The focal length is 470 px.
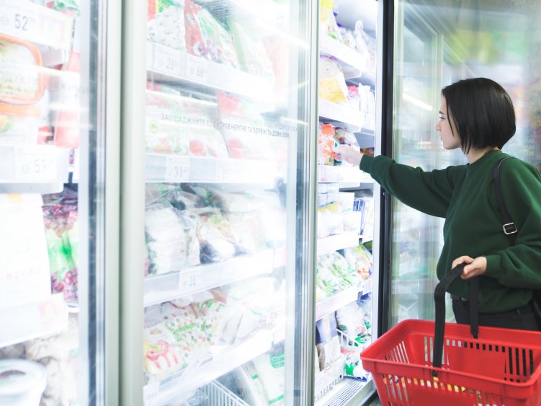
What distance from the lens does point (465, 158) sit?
111 inches

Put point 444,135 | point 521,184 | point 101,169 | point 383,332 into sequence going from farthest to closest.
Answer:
point 383,332 > point 444,135 > point 521,184 > point 101,169

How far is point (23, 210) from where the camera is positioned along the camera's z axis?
1114mm

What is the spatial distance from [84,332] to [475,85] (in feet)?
4.57

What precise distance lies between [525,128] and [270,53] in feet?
4.42

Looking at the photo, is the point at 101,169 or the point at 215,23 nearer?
the point at 101,169

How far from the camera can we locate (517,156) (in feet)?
7.52

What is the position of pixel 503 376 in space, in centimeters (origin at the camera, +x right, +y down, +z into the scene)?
(64, 48, 127)

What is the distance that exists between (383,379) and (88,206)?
82 centimetres

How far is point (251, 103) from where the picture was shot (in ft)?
5.78

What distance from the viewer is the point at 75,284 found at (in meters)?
1.20

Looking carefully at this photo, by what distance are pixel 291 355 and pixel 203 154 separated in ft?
2.74

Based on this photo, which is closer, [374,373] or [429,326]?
[374,373]

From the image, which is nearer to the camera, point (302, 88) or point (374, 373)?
point (374, 373)

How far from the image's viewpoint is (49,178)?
1.05 meters

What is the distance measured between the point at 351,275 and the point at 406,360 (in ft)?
3.78

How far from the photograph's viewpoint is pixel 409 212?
2579 millimetres

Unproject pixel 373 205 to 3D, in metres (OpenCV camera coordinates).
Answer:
(0.59, 0.01, 2.66)

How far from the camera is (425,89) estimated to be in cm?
271

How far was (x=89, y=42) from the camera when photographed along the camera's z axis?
1.08 meters

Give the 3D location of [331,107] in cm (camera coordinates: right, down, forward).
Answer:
(28, -43, 210)

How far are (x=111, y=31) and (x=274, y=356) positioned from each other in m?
1.31

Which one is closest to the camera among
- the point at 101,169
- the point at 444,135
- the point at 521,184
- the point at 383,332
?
the point at 101,169
